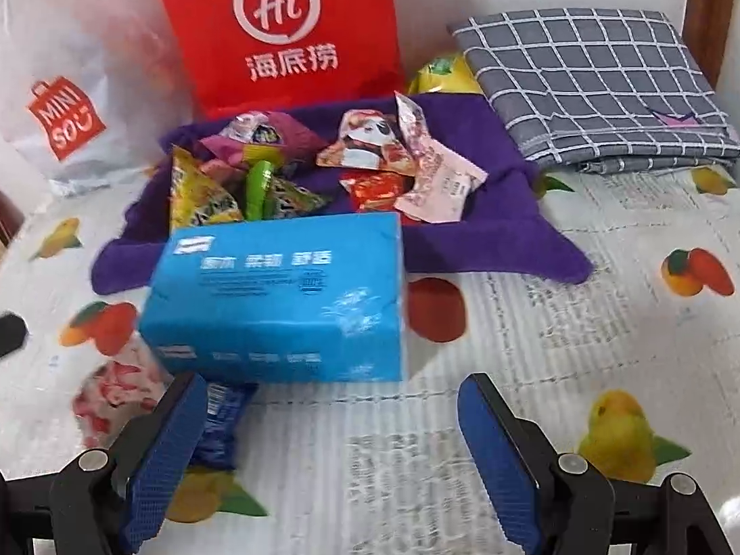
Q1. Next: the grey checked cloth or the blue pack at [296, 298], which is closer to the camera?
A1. The blue pack.

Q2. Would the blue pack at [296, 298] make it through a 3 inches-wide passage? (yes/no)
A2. No.

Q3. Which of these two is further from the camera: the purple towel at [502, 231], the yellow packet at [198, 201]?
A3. The yellow packet.

